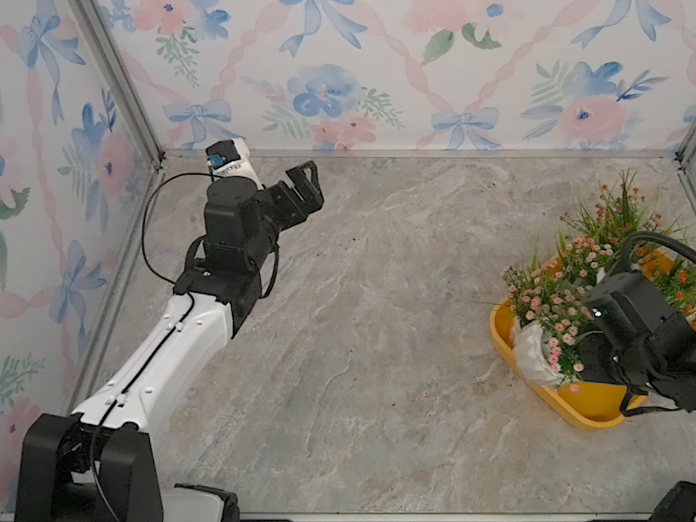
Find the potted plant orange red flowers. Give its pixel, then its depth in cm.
(687, 287), 87.4 cm
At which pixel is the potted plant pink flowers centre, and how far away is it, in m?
(561, 275), 0.839 m
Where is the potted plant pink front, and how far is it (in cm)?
(544, 337), 72.8 cm
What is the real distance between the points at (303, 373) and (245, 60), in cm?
59.7
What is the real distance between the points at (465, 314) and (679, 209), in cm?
51.8
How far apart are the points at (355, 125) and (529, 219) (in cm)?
41.9
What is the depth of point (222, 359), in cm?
93.0
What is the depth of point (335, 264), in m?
1.047
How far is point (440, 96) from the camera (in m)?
1.157
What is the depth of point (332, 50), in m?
1.067
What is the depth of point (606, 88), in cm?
113.0
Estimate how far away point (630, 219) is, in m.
0.925
